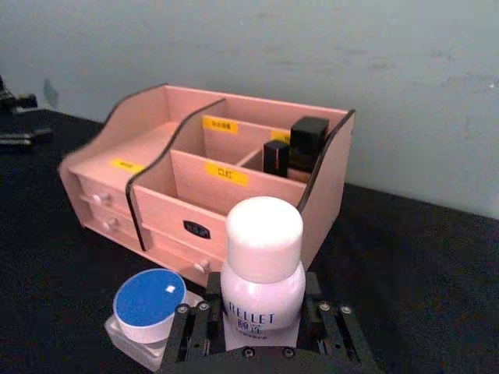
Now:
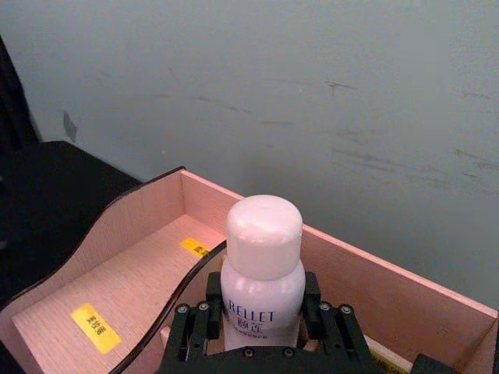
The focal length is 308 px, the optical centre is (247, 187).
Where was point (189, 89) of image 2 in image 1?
[161, 37]
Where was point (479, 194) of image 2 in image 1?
[350, 72]
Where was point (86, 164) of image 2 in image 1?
[72, 121]
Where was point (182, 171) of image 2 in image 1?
[166, 86]
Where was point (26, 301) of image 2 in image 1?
[76, 158]
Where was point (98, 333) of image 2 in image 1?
[130, 167]
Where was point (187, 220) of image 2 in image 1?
[172, 123]
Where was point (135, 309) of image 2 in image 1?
[149, 158]
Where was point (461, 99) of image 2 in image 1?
[332, 13]
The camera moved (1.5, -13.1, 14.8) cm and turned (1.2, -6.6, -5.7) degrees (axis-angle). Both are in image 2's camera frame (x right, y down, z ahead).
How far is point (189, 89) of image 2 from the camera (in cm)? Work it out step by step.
In image 1: (161, 37)
Lens distortion: small
Without the rotation = (161, 37) rotated by (-1.2, 6.6, 5.7) degrees = (213, 42)
Disparity in y = 42 - 89 = -47 px
Pixels from centre = 42 - 187 = -145 px
Depth = (focal length * move down - pixels from centre * move ahead) / disparity = (308 * (-13.1) - (-145) * 14.8) / (-47) = (-4034.8 - (-2146)) / (-47) = -1888.8 / (-47) = 40.2 cm
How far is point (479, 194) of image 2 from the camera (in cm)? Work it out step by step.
In image 1: (350, 72)
Lens distortion: small
Without the rotation = (350, 72) rotated by (-1.2, 6.6, 5.7) degrees = (402, 87)
Disparity in y = 87 - 194 = -107 px
Pixels from centre = 87 - 187 = -100 px
Depth = (focal length * move down - pixels from centre * move ahead) / disparity = (308 * (-13.1) - (-100) * 14.8) / (-107) = (-4034.8 - (-1480)) / (-107) = -2554.8 / (-107) = 23.9 cm
